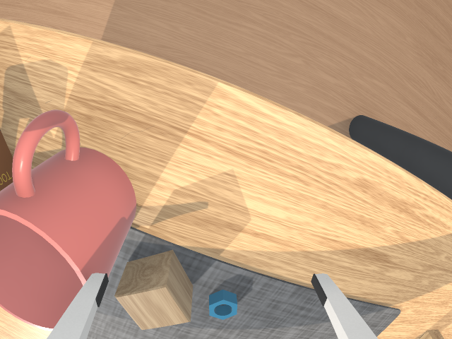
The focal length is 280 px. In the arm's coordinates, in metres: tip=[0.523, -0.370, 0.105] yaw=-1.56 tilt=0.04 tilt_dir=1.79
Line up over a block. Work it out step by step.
Block: pixel (156, 291)
Going straight down, the gripper lands at: (210, 191)
Error right in the picture ≈ -0.037 m
Error up in the picture ≈ -0.059 m
Picture right, in the arm's axes = (cos(yaw), sin(yaw)) = (cos(-1.56), sin(-1.56)) = (0.011, -1.000)
Picture up, in the arm's axes = (-sin(yaw), cos(yaw)) = (1.000, 0.011)
Move = error right * picture right + error up * picture up = -0.037 * (0.011, -1.000) + (-0.059) * (1.000, 0.011) = (-0.059, 0.036) m
New position = tip + move = (0.523, -0.370) + (-0.059, 0.036) = (0.464, -0.334) m
Distance to move = sqrt((-0.059)^2 + 0.036^2) = 0.069 m
Lined up already (within 0.02 m)? 0.069 >= 0.02, so no
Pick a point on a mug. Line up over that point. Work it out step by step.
Mug: pixel (59, 210)
Going straight down, the gripper lands at: (210, 191)
Error right in the picture ≈ -0.075 m
Error up in the picture ≈ 0.026 m (as if seen from straight overhead; perspective puts the point's pixel below the landing spot)
Picture right, in the arm's axes = (cos(yaw), sin(yaw)) = (cos(-1.56), sin(-1.56)) = (0.011, -1.000)
Picture up, in the arm's axes = (-sin(yaw), cos(yaw)) = (1.000, 0.011)
Move = error right * picture right + error up * picture up = -0.075 * (0.011, -1.000) + 0.026 * (1.000, 0.011) = (0.025, 0.075) m
New position = tip + move = (0.523, -0.370) + (0.025, 0.075) = (0.548, -0.295) m
Distance to move = sqrt(0.025^2 + 0.075^2) = 0.079 m
Lined up already (within 0.02 m)? 0.079 >= 0.02, so no
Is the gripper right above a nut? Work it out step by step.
Nut: pixel (222, 309)
Going straight down, the gripper lands at: (210, 191)
Error right in the picture ≈ 0.018 m
Error up in the picture ≈ -0.121 m
Picture right, in the arm's axes = (cos(yaw), sin(yaw)) = (cos(-1.56), sin(-1.56)) = (0.011, -1.000)
Picture up, in the arm's axes = (-sin(yaw), cos(yaw)) = (1.000, 0.011)
Move = error right * picture right + error up * picture up = 0.018 * (0.011, -1.000) + (-0.121) * (1.000, 0.011) = (-0.121, -0.019) m
New position = tip + move = (0.523, -0.370) + (-0.121, -0.019) = (0.402, -0.389) m
Distance to move = sqrt((-0.121)^2 + (-0.019)^2) = 0.122 m
Lined up (within 0.02 m)? 0.122 >= 0.02, so no
